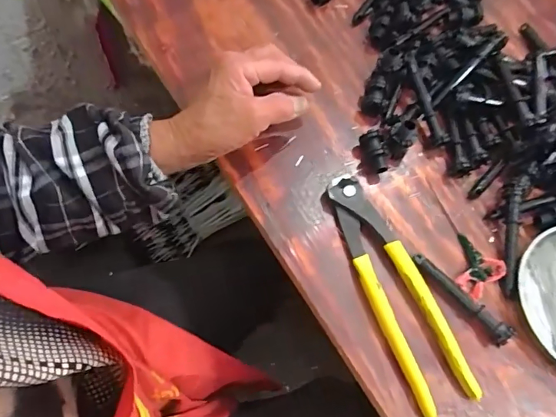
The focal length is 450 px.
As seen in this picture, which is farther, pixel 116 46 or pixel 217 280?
pixel 116 46

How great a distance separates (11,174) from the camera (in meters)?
0.336

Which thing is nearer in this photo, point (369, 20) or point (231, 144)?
point (231, 144)

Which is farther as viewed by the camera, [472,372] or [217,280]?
[217,280]

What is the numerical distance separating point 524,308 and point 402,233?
0.377 ft

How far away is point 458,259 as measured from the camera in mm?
404

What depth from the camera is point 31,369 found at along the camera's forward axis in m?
0.205

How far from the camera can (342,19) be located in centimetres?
50.6

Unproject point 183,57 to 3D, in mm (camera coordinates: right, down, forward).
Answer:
(-98, -152, 464)

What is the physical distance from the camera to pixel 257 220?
396 mm

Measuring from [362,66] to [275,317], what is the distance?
0.382m

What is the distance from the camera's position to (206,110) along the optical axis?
0.361 meters

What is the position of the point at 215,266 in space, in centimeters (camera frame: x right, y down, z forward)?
(-9.6, 8.9, 67.2)

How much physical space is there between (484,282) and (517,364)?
0.069 meters

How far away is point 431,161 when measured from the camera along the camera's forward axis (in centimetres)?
44.6

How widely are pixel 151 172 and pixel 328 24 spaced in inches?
10.43

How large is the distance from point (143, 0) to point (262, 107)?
0.740 ft

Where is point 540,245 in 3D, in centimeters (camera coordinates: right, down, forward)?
(22.7, 3.3, 40.8)

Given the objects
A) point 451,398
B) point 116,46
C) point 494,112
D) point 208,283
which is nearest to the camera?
point 451,398

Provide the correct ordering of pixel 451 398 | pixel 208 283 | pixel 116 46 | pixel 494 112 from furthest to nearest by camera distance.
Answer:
1. pixel 116 46
2. pixel 208 283
3. pixel 494 112
4. pixel 451 398

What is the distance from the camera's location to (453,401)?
1.157 feet

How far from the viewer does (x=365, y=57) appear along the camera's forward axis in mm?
487

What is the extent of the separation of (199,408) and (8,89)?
0.660 meters
